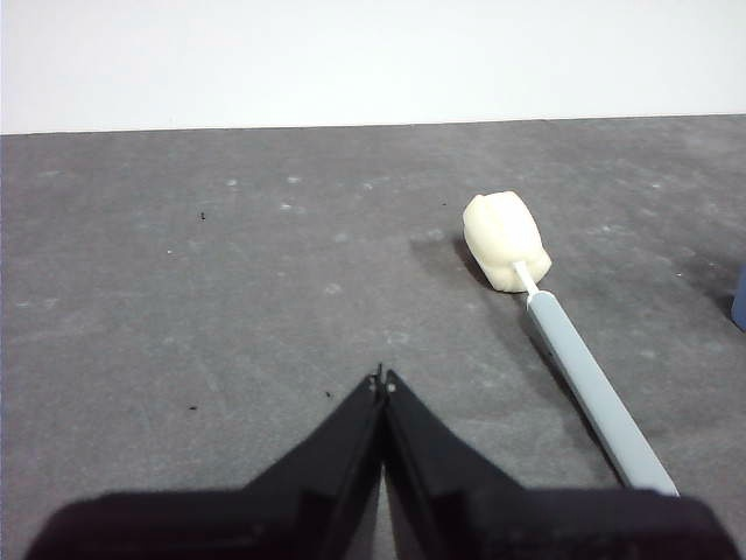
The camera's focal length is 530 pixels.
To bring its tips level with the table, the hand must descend 0.122 meters.
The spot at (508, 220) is 0.050 meters above the table.
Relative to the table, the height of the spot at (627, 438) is 0.015 meters.
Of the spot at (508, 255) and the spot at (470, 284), the spot at (508, 255) is higher.
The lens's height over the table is 0.216 meters.
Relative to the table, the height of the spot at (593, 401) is 0.015 meters.
